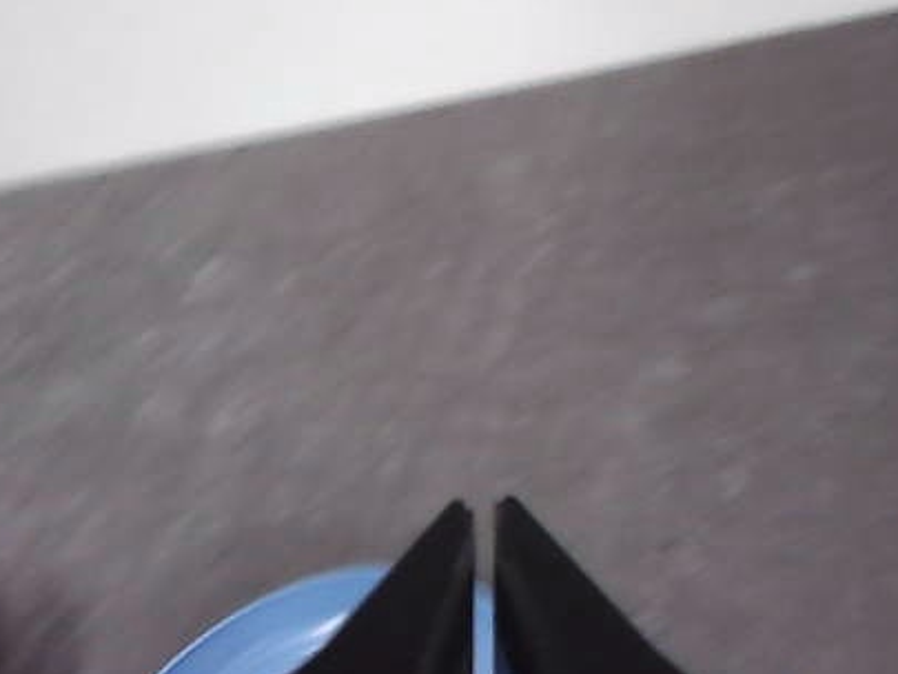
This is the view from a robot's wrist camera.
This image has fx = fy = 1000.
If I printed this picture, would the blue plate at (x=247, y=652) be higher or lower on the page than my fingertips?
lower
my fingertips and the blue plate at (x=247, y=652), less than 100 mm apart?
nope
